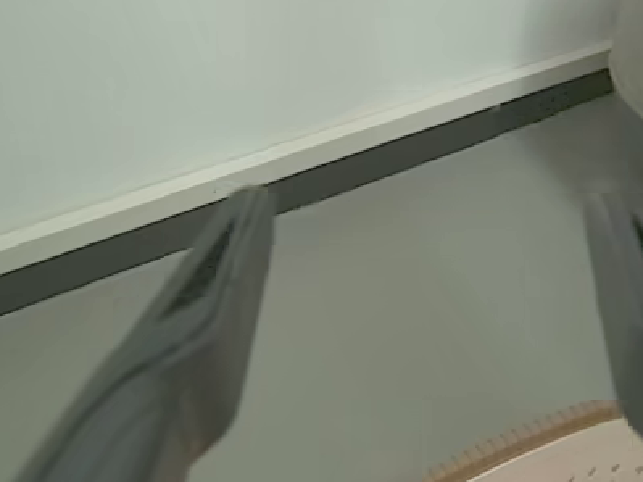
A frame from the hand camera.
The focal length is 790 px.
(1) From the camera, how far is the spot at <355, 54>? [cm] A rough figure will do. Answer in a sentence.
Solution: The distance between the lens and the spot at <355, 54> is 61 centimeters.
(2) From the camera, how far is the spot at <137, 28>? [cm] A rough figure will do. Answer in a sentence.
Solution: The distance between the lens and the spot at <137, 28> is 51 centimeters.
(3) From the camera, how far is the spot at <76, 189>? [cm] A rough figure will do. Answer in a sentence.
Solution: The distance between the lens and the spot at <76, 189> is 58 centimeters.
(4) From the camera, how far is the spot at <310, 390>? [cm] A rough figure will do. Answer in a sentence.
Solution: The distance between the lens and the spot at <310, 390> is 56 centimeters.
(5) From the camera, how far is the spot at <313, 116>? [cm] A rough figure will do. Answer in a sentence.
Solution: The distance between the lens and the spot at <313, 116> is 64 centimeters.
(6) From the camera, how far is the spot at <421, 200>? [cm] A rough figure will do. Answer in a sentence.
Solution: The distance between the lens and the spot at <421, 200> is 68 centimeters.
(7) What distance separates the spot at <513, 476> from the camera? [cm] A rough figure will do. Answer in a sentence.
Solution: The camera sees the spot at <513, 476> at a depth of 39 centimeters.
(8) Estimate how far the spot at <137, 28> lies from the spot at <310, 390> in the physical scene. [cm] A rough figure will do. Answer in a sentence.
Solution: The spot at <137, 28> lies at a distance from the spot at <310, 390> of about 27 centimeters.
